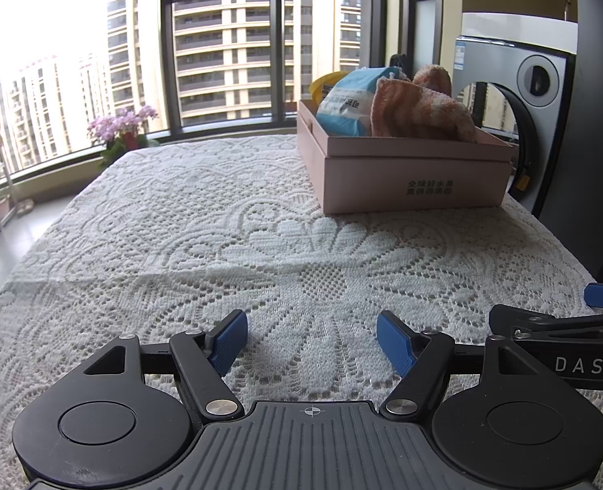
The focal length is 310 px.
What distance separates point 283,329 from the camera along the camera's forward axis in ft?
0.532

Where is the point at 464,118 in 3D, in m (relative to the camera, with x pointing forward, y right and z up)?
(0.220, 0.140, 0.109)

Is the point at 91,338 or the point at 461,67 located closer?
the point at 91,338

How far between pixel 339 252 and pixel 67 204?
2043mm

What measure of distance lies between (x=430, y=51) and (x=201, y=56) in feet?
4.440

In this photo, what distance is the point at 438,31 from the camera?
3.793ft

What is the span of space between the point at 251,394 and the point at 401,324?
0.250 ft

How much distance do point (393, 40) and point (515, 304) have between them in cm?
198.8

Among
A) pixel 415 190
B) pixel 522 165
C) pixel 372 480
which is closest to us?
pixel 372 480

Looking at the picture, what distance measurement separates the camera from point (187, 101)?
1733 millimetres

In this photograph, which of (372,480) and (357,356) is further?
(357,356)

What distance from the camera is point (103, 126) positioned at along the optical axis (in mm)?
1342

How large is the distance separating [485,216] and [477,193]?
2.4 cm

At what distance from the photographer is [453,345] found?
8.5cm

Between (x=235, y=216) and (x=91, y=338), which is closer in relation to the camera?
(x=91, y=338)

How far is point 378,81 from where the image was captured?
0.761ft

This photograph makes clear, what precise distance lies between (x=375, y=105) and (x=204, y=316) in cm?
21.2

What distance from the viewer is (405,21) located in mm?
1392

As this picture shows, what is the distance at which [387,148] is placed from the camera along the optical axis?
23.1 centimetres

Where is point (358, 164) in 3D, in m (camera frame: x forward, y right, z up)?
(0.236, 0.045, 0.065)

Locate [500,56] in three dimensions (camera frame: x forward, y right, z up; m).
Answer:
(0.792, 0.735, 0.706)

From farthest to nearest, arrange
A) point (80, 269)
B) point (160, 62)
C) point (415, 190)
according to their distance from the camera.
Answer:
point (160, 62) → point (415, 190) → point (80, 269)

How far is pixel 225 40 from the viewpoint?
154.8cm
